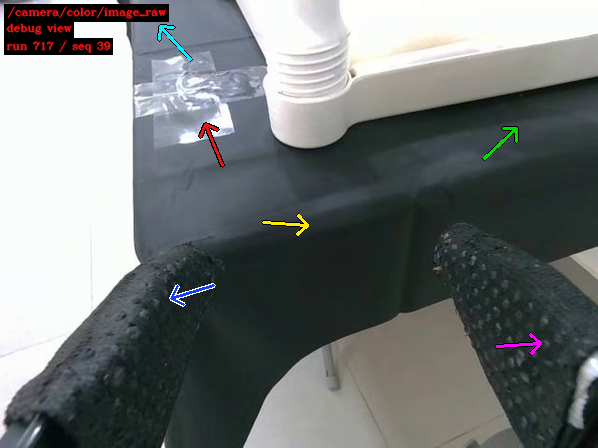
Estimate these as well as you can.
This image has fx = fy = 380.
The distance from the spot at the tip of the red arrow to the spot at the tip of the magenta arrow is 28.0 centimeters.
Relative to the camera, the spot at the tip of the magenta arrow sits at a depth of 6.4 centimeters.
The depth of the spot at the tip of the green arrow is 30.1 centimeters.
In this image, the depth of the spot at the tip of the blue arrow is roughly 7.5 centimeters.
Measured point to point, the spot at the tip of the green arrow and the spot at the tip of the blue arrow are 31.3 centimeters apart.
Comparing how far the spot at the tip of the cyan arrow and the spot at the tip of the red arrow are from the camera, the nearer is the spot at the tip of the red arrow.
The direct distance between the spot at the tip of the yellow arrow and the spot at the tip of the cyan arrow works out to 32.4 centimeters.
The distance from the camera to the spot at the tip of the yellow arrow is 24.9 centimeters.
